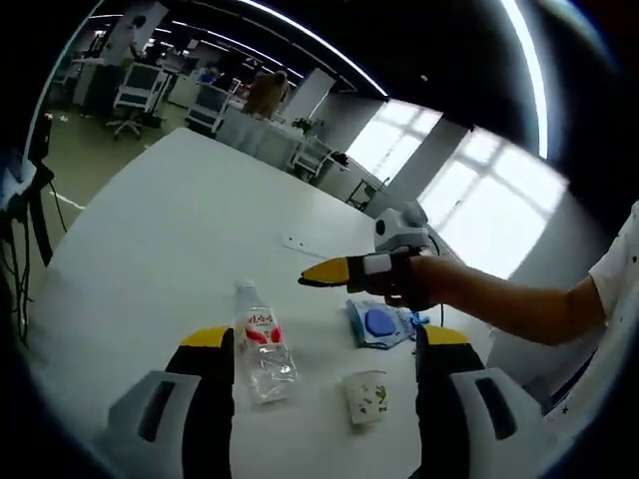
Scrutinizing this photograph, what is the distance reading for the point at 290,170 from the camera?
3.332 m

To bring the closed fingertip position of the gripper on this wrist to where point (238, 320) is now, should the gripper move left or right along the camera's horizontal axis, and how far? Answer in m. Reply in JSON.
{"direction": "left", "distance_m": 0.110}

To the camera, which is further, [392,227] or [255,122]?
[255,122]

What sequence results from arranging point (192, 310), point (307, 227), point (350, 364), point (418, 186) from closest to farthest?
point (192, 310)
point (350, 364)
point (307, 227)
point (418, 186)

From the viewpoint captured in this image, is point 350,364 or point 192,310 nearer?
point 192,310

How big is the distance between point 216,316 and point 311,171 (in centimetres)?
331.9

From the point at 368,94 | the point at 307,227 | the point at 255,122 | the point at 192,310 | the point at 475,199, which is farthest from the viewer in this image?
the point at 368,94

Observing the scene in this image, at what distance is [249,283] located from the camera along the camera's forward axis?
0.944ft

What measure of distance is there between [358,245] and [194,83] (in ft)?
17.899

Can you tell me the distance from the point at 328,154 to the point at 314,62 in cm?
351.4

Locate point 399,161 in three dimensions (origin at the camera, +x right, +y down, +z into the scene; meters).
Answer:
(1.320, -1.341, 3.390)

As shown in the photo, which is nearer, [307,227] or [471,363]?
[471,363]

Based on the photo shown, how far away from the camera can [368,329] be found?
423mm

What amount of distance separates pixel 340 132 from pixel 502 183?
4.106 metres

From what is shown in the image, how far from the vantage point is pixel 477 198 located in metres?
2.181

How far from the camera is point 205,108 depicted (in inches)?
74.54

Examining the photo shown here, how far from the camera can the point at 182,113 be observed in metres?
3.205

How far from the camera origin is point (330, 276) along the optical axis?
0.726 feet

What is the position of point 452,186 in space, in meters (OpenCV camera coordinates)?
(1.793, -0.715, 2.507)

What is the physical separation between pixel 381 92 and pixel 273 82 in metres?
2.880

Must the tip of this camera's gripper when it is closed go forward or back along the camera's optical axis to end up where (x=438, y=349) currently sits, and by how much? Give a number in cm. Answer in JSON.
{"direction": "back", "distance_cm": 5.2}

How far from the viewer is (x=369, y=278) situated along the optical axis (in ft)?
0.778

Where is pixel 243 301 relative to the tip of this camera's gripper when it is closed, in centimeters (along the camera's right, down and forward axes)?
(-10.9, 3.8, 13.6)

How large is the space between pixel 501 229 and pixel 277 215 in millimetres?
2557

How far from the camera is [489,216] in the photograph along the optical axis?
2.003 metres

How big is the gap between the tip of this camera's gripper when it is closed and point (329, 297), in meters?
0.337

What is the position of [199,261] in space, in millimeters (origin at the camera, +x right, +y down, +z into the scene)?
(-208, 41, 301)
